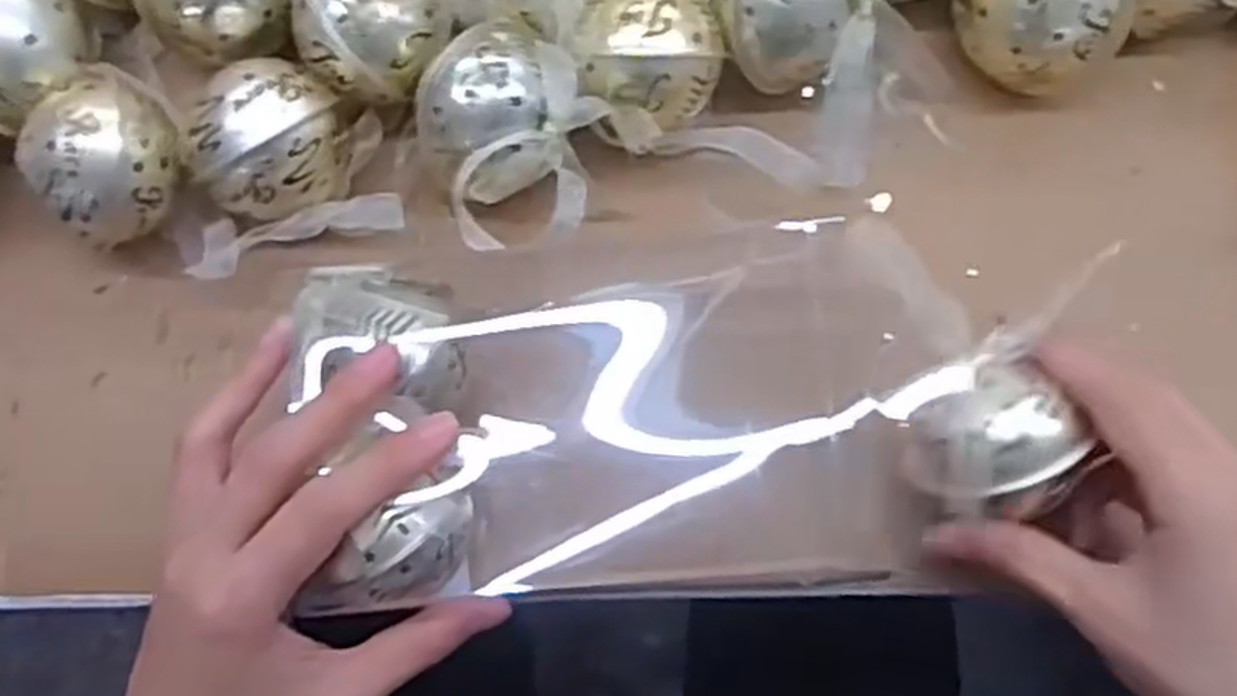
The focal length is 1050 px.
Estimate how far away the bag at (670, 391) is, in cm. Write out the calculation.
Edges: (290, 365), (969, 344)
True span ~ 22.6 cm
Span in pixels = sqrt((969 - 290)**2 + (365 - 344)**2) = 679 px
Depth = focal length * true span / span in pixels = 1050 * 22.6 / 679 = 34.9 cm
